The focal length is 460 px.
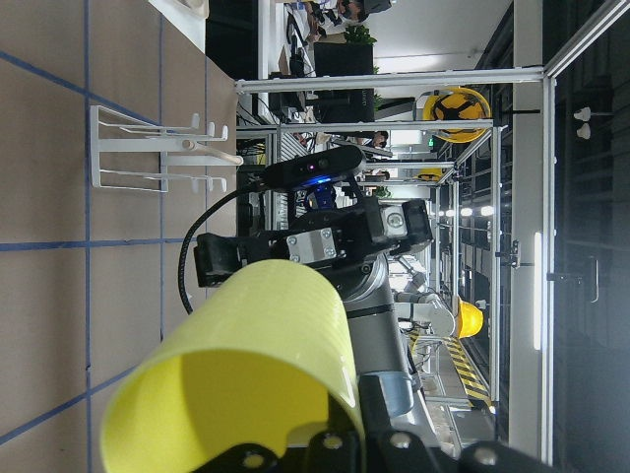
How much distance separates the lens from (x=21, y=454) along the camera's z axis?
0.601 meters

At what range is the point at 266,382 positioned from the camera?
0.197m

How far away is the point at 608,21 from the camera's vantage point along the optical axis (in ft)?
3.263

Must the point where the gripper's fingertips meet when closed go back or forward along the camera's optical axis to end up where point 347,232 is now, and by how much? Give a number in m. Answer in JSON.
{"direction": "forward", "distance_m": 0.163}

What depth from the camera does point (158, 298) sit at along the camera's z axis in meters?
0.958

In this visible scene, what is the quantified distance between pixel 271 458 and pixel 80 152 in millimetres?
723

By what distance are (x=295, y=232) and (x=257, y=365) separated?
141 mm

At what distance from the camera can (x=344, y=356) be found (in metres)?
0.146

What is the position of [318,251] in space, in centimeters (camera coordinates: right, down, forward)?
(0.0, 0.9, 32.1)

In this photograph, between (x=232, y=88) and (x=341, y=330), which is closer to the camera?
(x=341, y=330)

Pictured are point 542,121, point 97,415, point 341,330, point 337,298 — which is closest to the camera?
point 341,330

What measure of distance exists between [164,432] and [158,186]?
2.798 ft

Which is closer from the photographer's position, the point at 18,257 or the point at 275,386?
the point at 275,386

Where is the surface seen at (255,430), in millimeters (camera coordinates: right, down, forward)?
(-26, 81, 193)

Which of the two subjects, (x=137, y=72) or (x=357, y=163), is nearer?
(x=357, y=163)

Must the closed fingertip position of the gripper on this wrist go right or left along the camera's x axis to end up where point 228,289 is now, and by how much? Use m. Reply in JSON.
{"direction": "left", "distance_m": 0.046}

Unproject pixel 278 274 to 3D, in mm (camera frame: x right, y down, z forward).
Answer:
(-16, 15, 184)

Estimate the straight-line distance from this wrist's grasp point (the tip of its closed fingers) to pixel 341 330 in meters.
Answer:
0.025

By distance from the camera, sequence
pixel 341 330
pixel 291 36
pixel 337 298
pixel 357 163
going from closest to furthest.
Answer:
pixel 341 330 → pixel 337 298 → pixel 357 163 → pixel 291 36

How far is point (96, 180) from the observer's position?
2.436ft

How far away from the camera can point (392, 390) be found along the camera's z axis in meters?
0.458

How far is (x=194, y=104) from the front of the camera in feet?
3.671

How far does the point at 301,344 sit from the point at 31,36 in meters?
0.675

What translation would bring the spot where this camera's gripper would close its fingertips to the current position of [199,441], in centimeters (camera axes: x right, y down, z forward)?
(-5.8, 2.1, 1.7)

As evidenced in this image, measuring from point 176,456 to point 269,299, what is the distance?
6.7 centimetres

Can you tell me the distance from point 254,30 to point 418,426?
1.954 meters

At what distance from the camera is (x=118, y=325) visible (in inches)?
32.08
